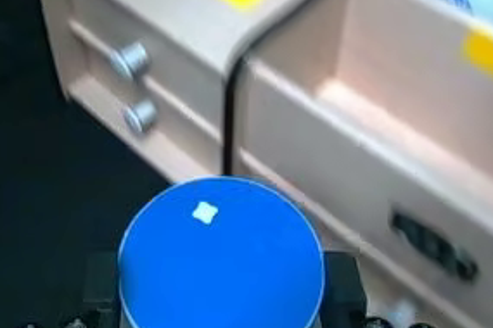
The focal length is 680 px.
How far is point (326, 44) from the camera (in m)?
0.267
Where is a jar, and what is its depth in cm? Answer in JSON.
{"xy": [218, 275], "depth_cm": 15.0}
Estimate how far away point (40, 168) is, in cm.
31.4
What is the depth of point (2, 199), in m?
0.301
